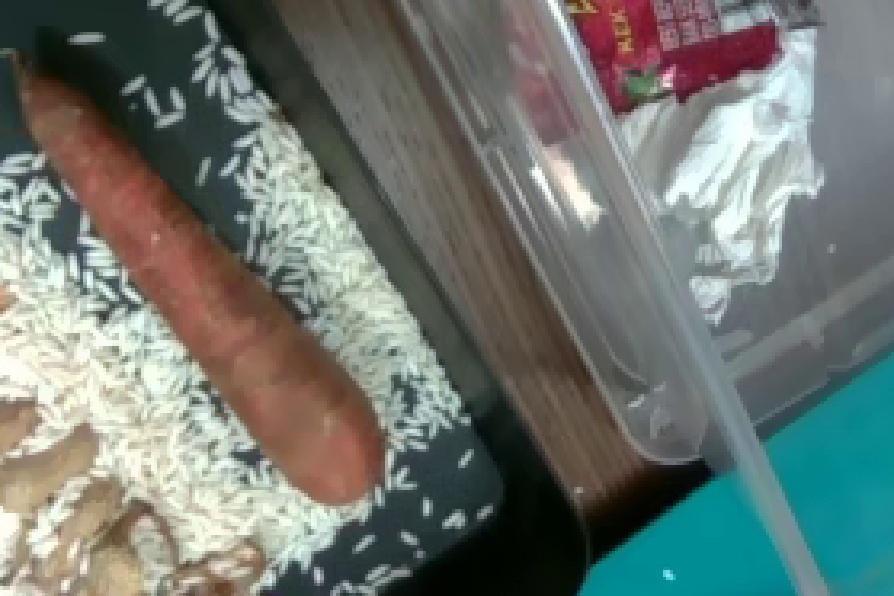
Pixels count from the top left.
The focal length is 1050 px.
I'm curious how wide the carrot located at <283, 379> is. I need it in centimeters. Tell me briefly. Around 2.0 cm across.
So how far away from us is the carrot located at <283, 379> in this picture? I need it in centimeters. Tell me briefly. Roughly 24.4 cm from the viewpoint.
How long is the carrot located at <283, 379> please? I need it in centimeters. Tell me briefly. Probably 12.2 cm.
